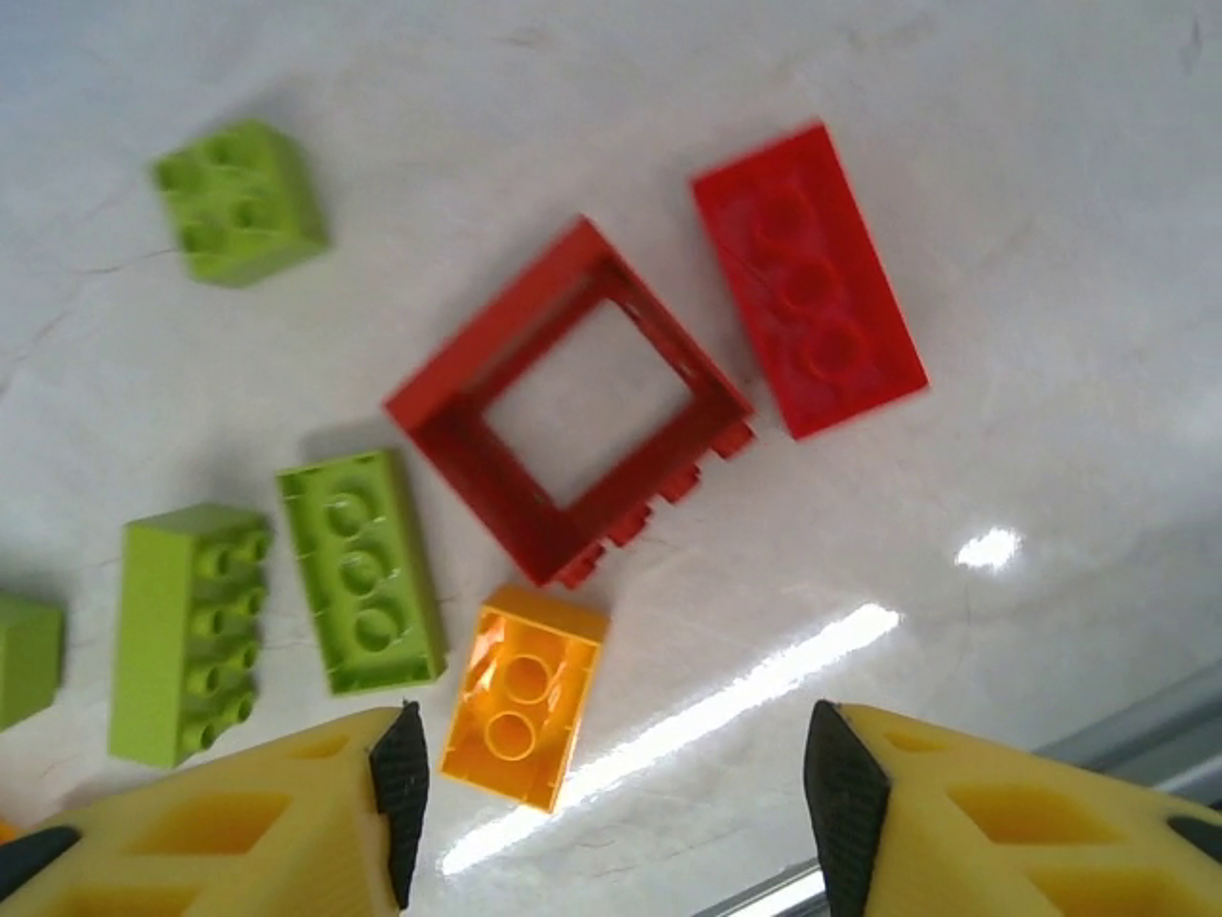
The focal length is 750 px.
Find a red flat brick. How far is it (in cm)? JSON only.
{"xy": [806, 277], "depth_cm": 16.7}
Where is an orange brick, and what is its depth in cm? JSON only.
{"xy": [520, 700], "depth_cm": 18.6}
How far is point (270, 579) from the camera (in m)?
0.217
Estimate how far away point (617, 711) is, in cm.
20.7
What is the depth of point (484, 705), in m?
0.192
